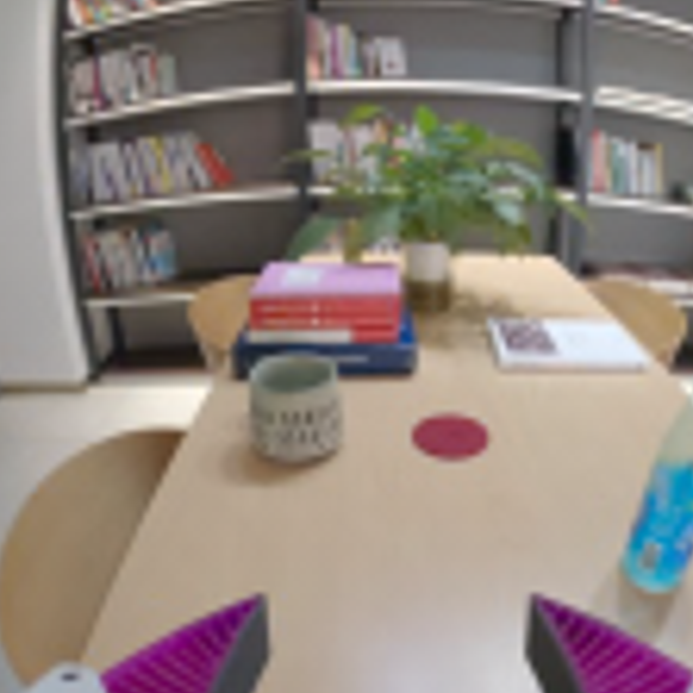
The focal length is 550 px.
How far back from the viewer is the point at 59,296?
2216 mm

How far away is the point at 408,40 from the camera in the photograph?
6.740 feet

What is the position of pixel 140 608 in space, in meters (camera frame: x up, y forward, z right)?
(-0.210, 0.388, -0.174)

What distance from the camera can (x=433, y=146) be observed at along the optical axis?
2.894ft

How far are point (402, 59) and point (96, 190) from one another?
4.711 ft

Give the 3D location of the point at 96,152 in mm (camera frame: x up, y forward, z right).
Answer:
(877, 2142, -1121)

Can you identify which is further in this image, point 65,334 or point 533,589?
point 65,334

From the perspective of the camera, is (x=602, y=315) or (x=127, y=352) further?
(x=127, y=352)

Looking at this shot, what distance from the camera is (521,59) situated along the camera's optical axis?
2.04 metres

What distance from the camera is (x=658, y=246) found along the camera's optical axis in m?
2.33

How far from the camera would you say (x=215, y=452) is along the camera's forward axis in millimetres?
595

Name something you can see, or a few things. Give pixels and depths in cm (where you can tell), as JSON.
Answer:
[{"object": "small grey cup", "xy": [296, 415], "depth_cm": 54.7}, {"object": "clear blue water bottle", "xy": [683, 471]}, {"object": "light wooden table", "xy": [408, 633], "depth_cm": 36.4}, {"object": "red coaster", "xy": [452, 433], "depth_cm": 60.8}, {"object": "potted plant", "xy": [446, 184], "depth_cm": 81.9}]

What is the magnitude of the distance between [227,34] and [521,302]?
6.205 feet

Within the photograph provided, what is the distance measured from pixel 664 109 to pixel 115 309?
2.75 metres

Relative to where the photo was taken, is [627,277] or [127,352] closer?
[627,277]

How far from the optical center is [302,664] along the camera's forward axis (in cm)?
34.1

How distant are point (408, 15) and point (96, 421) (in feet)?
7.10

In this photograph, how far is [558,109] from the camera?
2.10 meters
